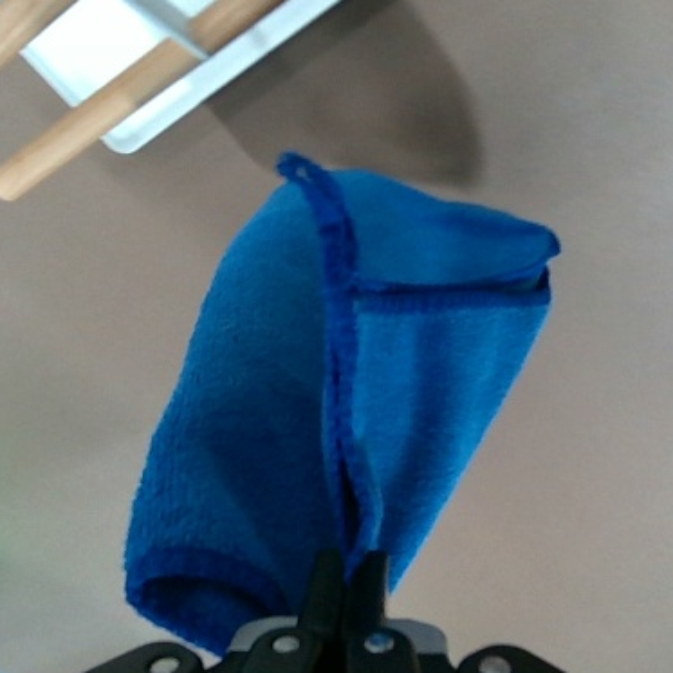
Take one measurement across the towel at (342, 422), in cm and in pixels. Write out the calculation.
Real size ≈ 10.1 cm
Endpoints: (188, 349), (458, 478)
Size in pixels = √((458 - 188)² + (478 - 349)²) = 299 px
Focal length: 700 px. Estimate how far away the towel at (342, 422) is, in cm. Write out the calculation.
Distance = focal length × real size / size in pixels = 700 × 10.1 / 299 = 23.6 cm
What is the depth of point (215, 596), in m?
0.171
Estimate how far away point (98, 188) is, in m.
0.417
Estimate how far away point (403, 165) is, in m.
0.404
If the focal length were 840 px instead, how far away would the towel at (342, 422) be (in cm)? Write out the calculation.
Distance = focal length × real size / size in pixels = 840 × 10.1 / 299 = 28.4 cm
